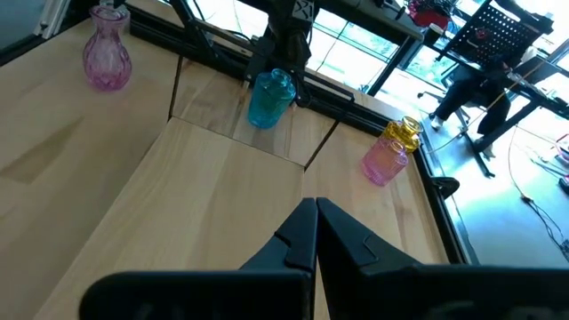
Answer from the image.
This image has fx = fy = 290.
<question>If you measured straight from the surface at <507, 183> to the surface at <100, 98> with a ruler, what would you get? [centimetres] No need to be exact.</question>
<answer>353 cm.</answer>
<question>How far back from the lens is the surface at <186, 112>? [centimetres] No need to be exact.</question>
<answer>47 cm.</answer>
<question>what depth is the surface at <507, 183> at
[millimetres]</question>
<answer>2915 mm.</answer>
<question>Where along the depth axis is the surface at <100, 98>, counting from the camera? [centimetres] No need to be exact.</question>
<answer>41 cm.</answer>
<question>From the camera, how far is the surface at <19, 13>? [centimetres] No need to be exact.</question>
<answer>44 cm.</answer>
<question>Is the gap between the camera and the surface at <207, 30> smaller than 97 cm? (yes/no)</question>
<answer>Yes.</answer>
